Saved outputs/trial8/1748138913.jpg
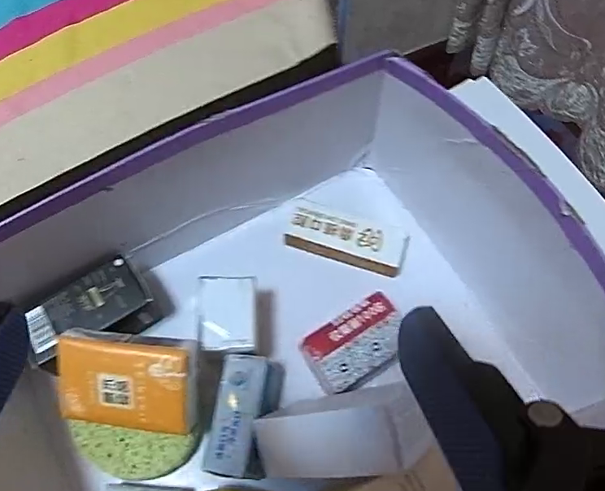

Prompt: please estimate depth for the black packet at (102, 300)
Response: 28.1 cm

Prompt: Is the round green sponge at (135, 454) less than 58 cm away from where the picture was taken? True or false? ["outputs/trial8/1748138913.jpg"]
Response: true

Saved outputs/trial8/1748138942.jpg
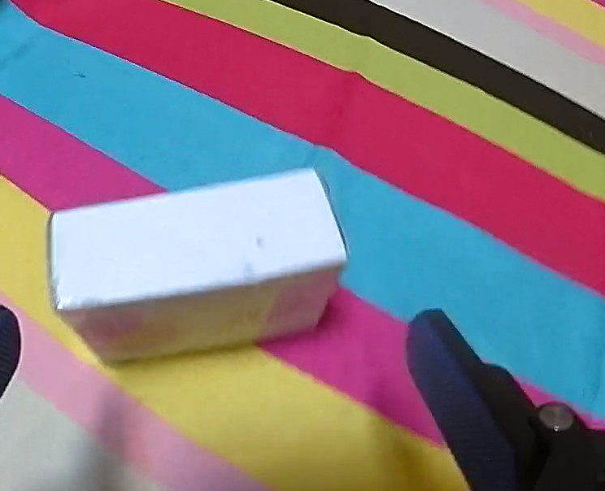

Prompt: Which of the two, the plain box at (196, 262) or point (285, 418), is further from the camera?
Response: point (285, 418)

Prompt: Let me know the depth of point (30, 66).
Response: 25.9 cm

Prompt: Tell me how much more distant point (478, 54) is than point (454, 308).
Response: 10.2 cm

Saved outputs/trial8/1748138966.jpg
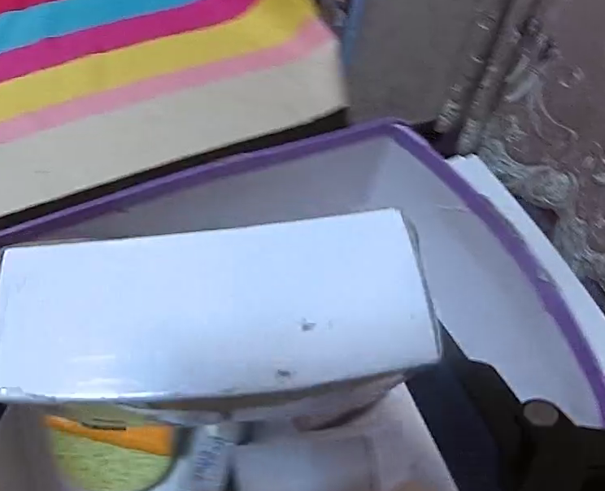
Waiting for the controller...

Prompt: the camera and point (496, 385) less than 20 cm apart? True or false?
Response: true

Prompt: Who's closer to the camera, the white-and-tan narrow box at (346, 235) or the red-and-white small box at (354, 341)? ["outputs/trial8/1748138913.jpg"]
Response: the red-and-white small box

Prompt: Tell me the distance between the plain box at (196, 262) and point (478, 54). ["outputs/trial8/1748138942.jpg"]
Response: 27.2 cm

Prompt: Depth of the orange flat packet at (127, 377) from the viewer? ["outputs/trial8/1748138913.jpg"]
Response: 24.6 cm

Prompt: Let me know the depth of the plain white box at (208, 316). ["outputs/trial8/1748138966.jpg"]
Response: 9.1 cm

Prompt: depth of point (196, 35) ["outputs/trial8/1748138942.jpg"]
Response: 28.9 cm

